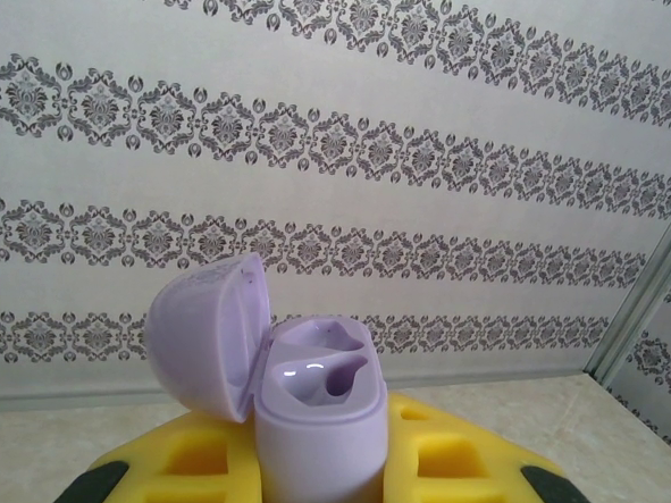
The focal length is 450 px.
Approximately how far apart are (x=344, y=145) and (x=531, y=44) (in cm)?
25.3

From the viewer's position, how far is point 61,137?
1.352 ft

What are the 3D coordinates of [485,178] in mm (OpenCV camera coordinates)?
(198, -96, 598)

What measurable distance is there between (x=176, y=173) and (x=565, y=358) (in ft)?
2.53

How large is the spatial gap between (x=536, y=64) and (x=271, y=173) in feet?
1.13

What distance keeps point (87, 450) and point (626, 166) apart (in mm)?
800

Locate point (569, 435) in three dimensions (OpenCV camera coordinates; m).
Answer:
(0.349, 0.274, 0.671)

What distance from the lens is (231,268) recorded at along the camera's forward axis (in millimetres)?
77

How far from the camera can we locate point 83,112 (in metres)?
0.41

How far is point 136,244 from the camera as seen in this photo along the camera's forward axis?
0.48 metres

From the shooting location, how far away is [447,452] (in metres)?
0.07

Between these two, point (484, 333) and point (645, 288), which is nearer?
point (484, 333)

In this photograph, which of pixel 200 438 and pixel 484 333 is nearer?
pixel 200 438

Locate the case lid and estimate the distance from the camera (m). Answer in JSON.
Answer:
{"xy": [209, 330], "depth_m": 0.062}

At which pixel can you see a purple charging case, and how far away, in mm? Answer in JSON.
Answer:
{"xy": [318, 421], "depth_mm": 59}

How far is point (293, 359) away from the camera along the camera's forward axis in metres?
0.07

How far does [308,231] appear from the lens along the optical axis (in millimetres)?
547

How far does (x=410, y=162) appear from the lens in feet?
1.80

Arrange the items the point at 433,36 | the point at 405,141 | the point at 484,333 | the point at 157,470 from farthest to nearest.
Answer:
the point at 484,333, the point at 405,141, the point at 433,36, the point at 157,470
